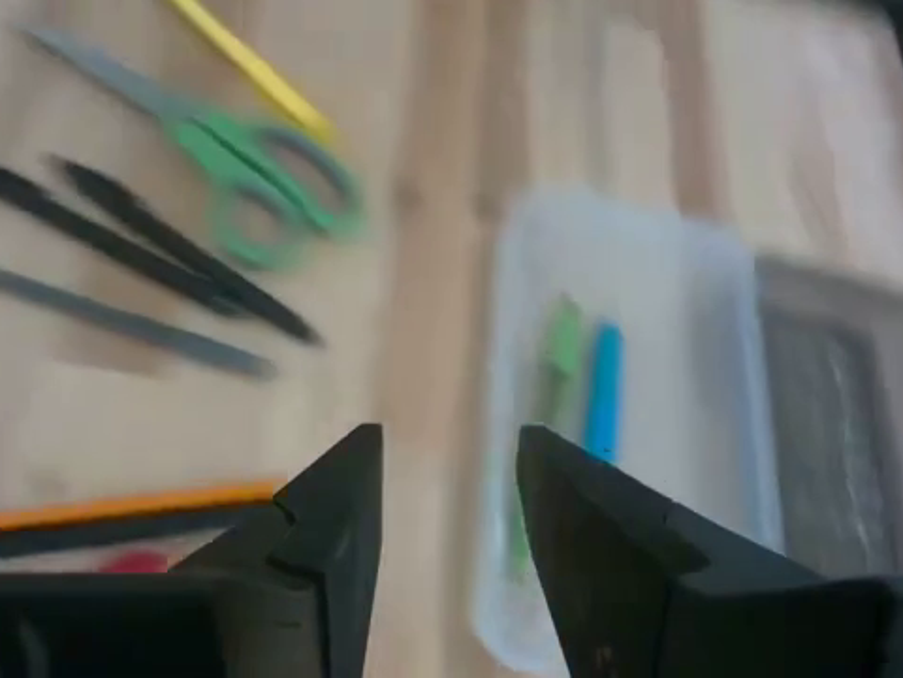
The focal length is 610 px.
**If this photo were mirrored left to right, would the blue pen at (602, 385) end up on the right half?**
no

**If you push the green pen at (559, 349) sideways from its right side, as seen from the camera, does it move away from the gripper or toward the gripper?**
toward the gripper

